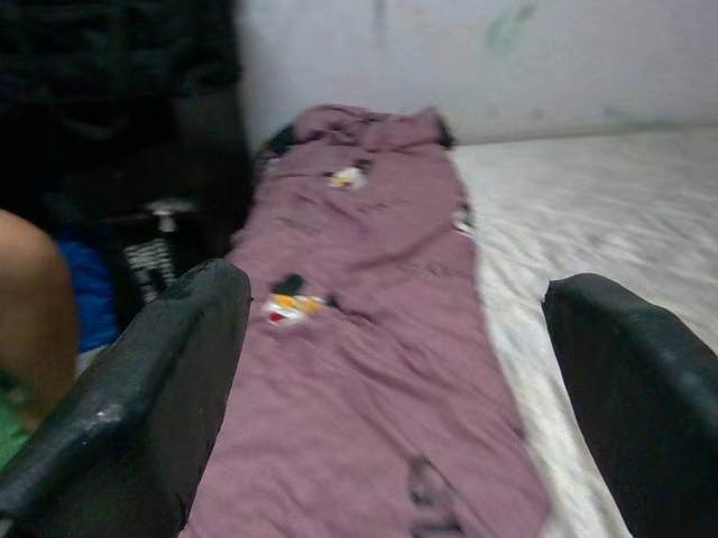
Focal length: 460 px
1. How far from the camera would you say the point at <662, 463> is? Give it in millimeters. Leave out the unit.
64
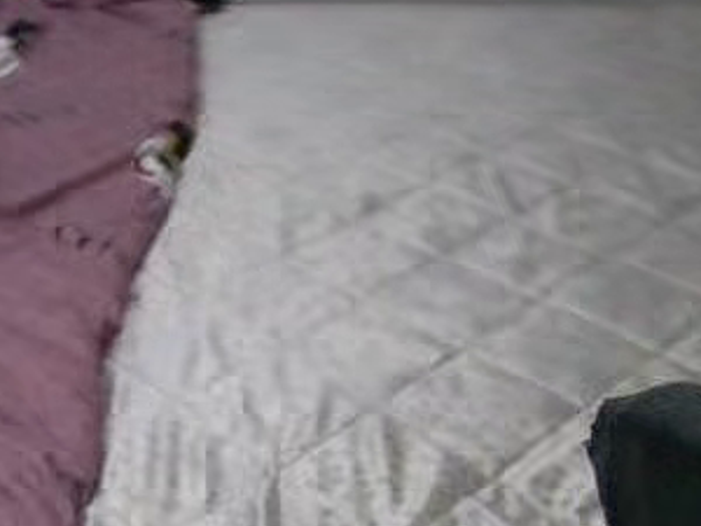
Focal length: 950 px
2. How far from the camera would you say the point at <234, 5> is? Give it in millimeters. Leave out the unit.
1355
